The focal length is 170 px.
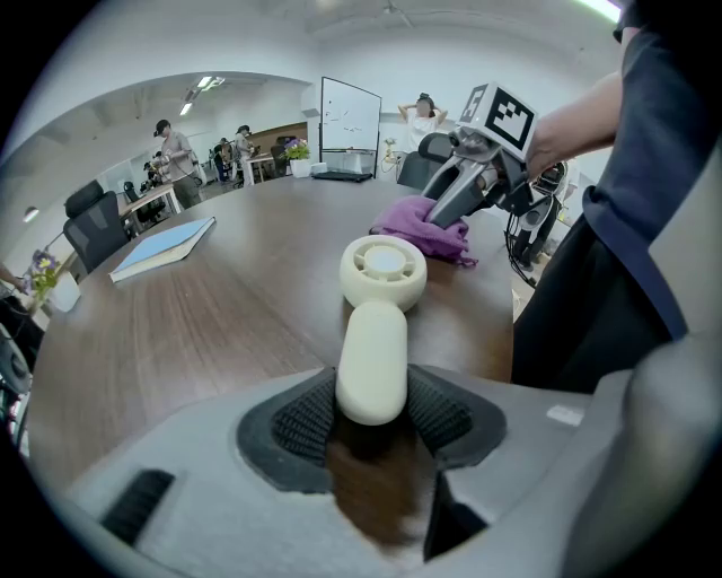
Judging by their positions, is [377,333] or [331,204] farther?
[331,204]

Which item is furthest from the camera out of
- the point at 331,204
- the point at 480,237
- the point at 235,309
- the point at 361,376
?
the point at 331,204

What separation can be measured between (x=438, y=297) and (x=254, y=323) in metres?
0.17

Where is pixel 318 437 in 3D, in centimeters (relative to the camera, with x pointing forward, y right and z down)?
(6.7, -2.4, 7.7)

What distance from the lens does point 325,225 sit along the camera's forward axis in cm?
26.8

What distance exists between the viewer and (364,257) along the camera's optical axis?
123mm

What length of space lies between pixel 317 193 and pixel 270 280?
343mm

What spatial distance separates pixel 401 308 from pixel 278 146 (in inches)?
126.15

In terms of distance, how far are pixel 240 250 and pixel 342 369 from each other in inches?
8.69

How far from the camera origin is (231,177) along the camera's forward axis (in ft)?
10.29

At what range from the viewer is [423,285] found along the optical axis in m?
0.12

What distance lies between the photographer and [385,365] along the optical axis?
8.8 centimetres

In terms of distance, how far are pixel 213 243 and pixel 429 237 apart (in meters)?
0.32

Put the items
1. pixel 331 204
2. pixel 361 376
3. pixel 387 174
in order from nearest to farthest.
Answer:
pixel 361 376 < pixel 331 204 < pixel 387 174

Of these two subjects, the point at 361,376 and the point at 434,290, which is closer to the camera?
the point at 361,376

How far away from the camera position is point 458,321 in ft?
0.48

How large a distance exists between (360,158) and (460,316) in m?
2.98

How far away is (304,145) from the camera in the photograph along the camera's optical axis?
51.0 centimetres

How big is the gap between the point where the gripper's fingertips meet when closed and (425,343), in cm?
4.4

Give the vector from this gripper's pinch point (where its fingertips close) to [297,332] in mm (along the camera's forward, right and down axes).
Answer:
(17, -63, -16)

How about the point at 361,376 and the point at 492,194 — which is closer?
the point at 361,376

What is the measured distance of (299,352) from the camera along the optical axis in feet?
0.38

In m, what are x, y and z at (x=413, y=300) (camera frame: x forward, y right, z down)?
(0.121, 0.034, 0.011)

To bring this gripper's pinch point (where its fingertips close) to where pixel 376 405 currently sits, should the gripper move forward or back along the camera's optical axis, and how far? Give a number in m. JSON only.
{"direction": "back", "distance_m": 0.037}

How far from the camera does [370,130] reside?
6.984 ft

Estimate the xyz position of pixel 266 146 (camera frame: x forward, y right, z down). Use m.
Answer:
(3.152, -2.470, -3.432)

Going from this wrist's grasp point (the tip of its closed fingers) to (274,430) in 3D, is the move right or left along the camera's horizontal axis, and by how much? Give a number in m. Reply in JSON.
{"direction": "left", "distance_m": 0.039}
